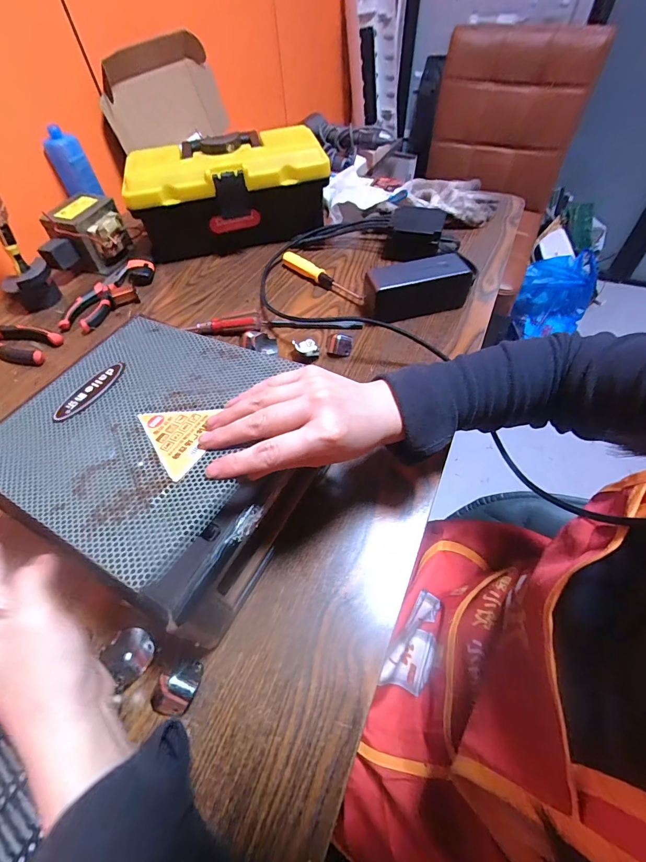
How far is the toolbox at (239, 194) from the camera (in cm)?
62.0
